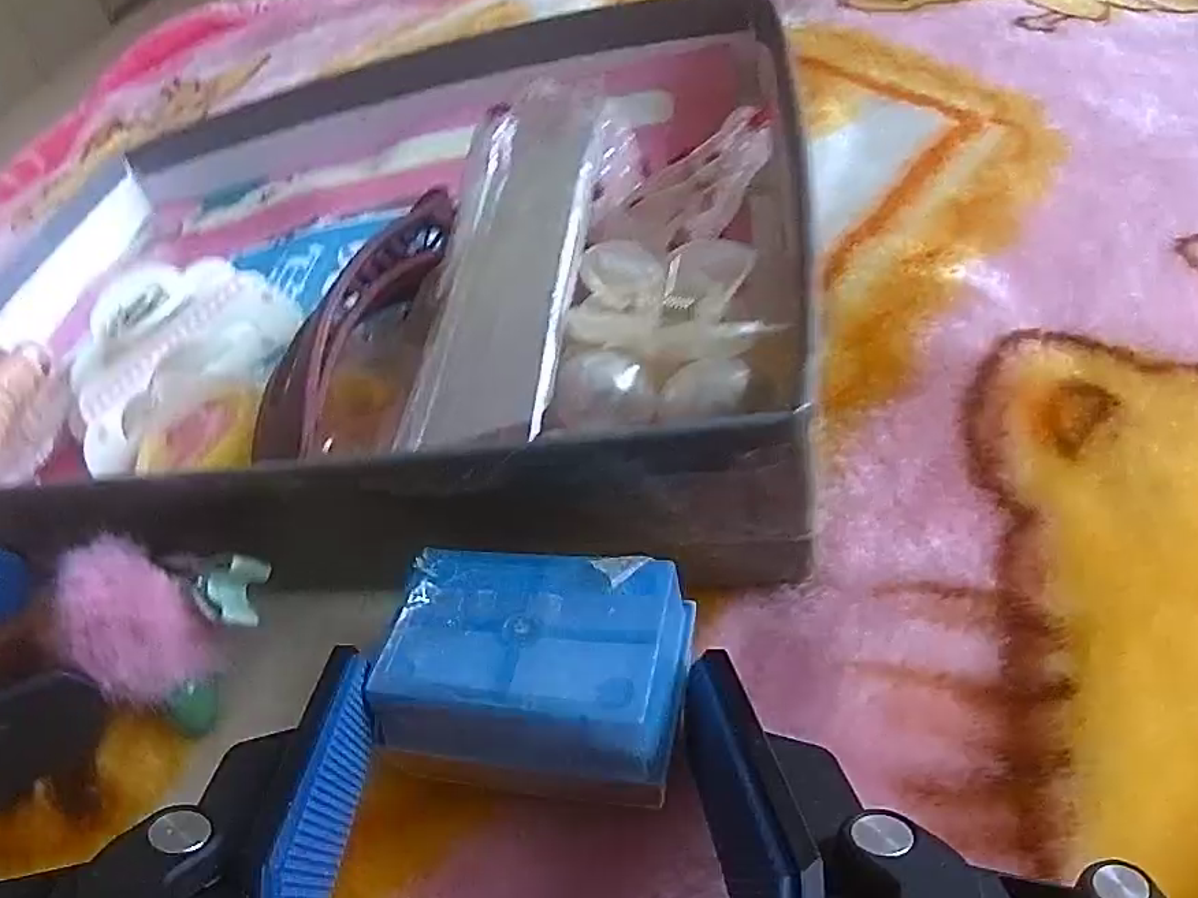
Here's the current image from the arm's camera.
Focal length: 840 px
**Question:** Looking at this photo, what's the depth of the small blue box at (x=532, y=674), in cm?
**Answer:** 11.0

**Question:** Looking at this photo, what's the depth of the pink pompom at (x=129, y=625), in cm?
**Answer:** 14.4

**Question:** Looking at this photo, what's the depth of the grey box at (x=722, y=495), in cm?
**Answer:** 12.5

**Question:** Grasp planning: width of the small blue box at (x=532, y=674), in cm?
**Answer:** 4.3

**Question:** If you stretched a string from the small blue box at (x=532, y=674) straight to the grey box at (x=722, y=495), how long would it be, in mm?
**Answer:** 40

